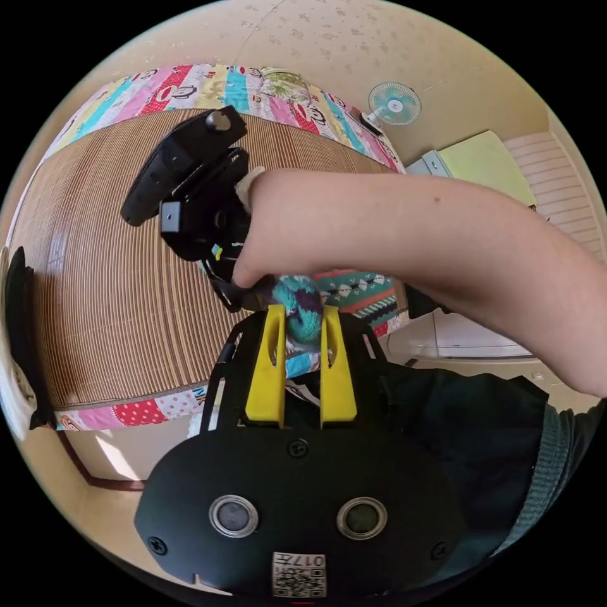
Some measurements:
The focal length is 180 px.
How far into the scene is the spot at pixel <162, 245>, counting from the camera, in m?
0.259 metres
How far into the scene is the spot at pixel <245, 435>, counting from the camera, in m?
0.049 metres
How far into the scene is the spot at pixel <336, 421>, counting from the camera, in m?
0.061 metres
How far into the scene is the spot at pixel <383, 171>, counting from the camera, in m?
0.739 metres
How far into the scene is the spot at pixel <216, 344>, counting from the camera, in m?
0.307 metres
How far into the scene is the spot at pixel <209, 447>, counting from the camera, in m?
0.043 metres
